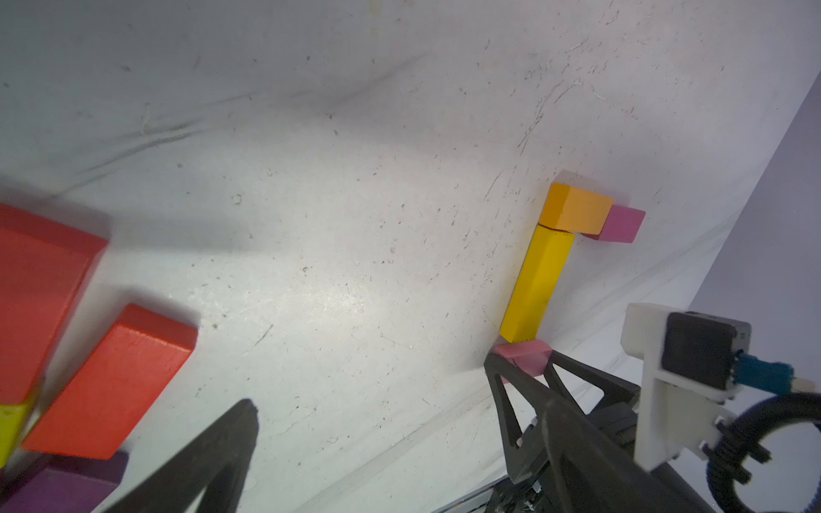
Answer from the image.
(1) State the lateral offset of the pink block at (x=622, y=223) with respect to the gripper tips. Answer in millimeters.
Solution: 187 millimeters right
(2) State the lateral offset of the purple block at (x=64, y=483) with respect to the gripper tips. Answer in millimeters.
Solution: 141 millimeters left
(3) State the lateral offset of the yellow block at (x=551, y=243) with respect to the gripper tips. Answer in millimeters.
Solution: 108 millimeters right
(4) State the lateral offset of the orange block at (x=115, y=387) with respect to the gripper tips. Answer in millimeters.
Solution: 115 millimeters left
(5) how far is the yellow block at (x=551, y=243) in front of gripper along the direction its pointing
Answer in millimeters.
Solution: about 129 millimeters
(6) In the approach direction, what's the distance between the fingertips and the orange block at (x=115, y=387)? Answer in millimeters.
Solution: about 17 millimeters
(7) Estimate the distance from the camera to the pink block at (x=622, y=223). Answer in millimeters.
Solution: about 246 millimeters
